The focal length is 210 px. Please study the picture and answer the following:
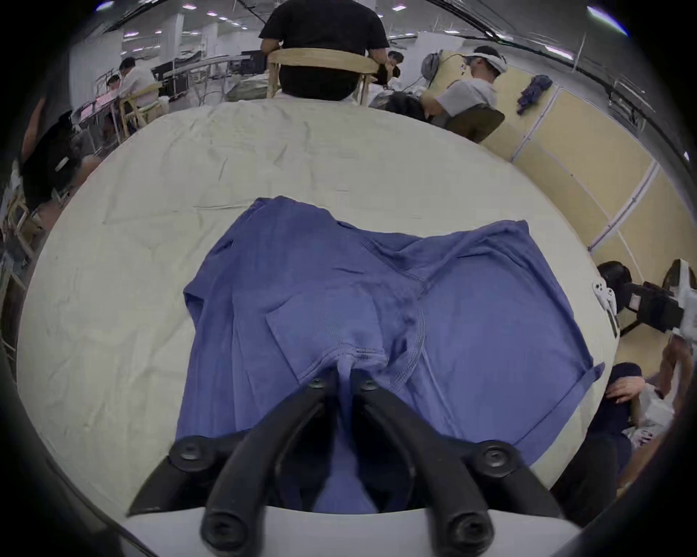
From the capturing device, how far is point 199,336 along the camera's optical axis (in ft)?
0.406

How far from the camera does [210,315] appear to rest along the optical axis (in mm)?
132

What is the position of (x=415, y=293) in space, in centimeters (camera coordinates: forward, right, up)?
(18.0, 6.0, -1.2)

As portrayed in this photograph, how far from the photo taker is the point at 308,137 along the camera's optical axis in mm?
326

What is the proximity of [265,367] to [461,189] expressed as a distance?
1.395 ft

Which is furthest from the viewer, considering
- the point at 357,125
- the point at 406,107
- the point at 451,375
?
the point at 406,107

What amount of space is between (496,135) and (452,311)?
2.186 meters

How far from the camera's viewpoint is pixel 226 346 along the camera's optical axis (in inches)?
5.00

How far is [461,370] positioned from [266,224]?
0.726ft

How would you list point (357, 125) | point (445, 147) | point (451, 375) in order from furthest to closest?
point (445, 147)
point (357, 125)
point (451, 375)

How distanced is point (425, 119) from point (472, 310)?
1.426 meters

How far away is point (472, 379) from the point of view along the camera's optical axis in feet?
0.493

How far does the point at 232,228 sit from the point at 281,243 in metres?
0.057

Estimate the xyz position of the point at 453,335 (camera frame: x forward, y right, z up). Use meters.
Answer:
(0.171, 0.097, -0.051)

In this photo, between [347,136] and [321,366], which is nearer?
[321,366]

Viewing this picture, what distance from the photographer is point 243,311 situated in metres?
0.135

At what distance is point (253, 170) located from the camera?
23.9 cm

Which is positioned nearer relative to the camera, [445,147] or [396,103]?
[445,147]

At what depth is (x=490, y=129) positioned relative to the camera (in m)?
0.873

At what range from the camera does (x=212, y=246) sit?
16.6cm

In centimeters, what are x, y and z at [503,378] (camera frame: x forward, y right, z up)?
(15.4, 15.5, -10.0)

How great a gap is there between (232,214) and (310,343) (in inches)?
6.53

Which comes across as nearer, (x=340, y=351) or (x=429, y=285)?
(x=340, y=351)
